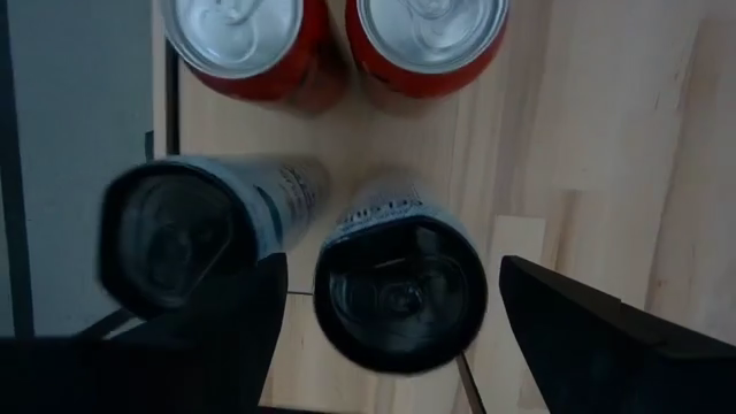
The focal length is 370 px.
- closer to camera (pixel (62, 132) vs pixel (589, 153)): pixel (589, 153)
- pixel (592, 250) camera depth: 12.3 in
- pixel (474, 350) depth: 13.0 in
